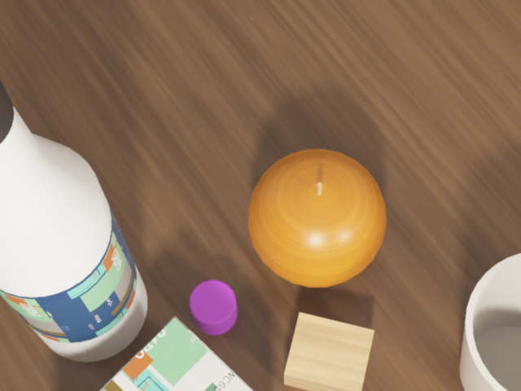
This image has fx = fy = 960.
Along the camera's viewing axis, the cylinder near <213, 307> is 48.1 centimetres out.
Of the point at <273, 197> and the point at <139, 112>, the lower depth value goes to the point at <273, 197>.
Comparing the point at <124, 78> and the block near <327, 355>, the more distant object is the point at <124, 78>.
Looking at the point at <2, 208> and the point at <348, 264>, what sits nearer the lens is the point at <2, 208>.
